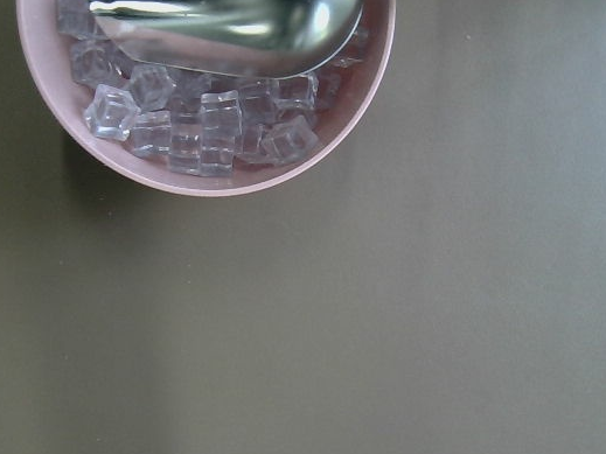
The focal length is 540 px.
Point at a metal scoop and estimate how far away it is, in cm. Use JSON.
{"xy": [230, 35], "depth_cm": 28.2}
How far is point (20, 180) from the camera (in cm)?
37.6
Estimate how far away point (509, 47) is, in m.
0.388
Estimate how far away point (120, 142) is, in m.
0.319
